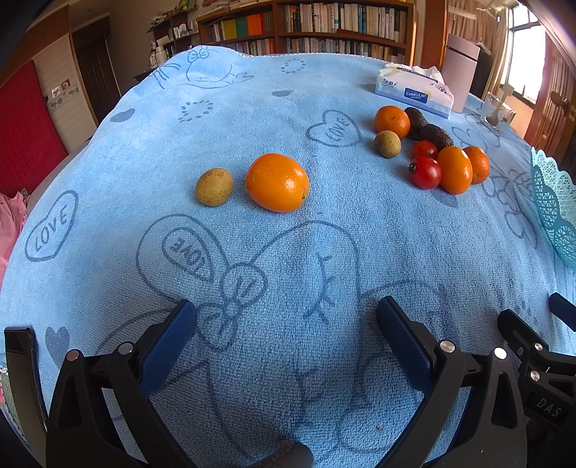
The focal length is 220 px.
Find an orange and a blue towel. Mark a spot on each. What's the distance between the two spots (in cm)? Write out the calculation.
Orange: pixel (277, 182), depth: about 12.7 cm
Blue towel: pixel (288, 353), depth: about 9.3 cm
Offset across the image: about 8.6 cm
Depth offset = 12.7 - 9.3 = 3.4 cm
Total distance = sqrt(offset across the image^2 + depth offset^2) = sqrt(8.6^2 + 3.4^2) = 9.2 cm
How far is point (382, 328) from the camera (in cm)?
9.5
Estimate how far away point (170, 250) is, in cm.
13.1
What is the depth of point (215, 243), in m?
0.133
